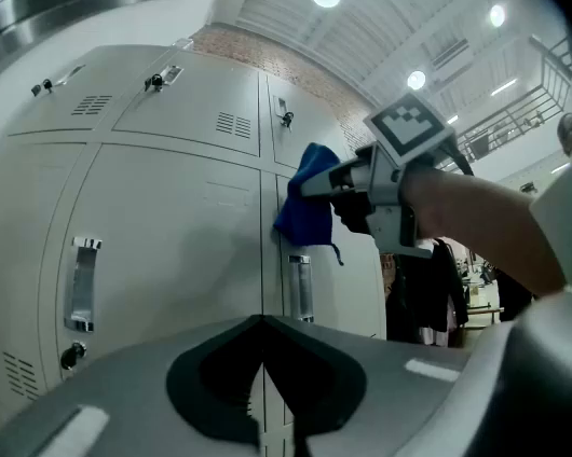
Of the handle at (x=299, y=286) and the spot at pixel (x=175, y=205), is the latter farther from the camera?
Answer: no
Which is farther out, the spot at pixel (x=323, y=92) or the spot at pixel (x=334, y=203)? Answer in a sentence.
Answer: Of the spot at pixel (x=323, y=92) and the spot at pixel (x=334, y=203), the one sitting further away is the spot at pixel (x=323, y=92).
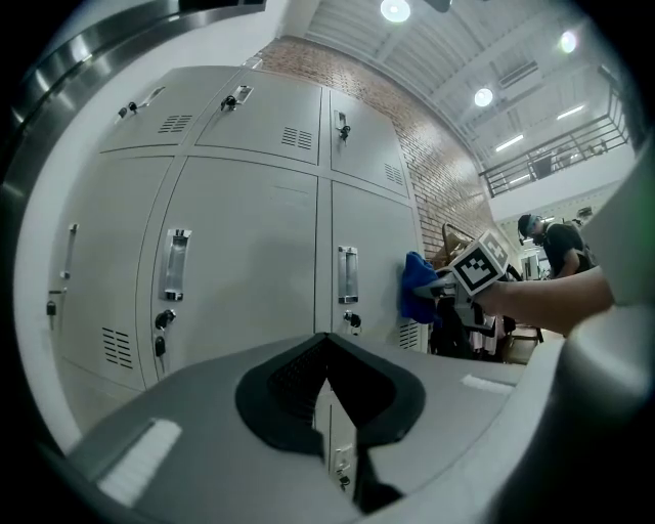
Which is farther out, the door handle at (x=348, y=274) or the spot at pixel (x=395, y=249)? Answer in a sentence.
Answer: Of the door handle at (x=348, y=274) and the spot at pixel (x=395, y=249), the one sitting further away is the spot at pixel (x=395, y=249).
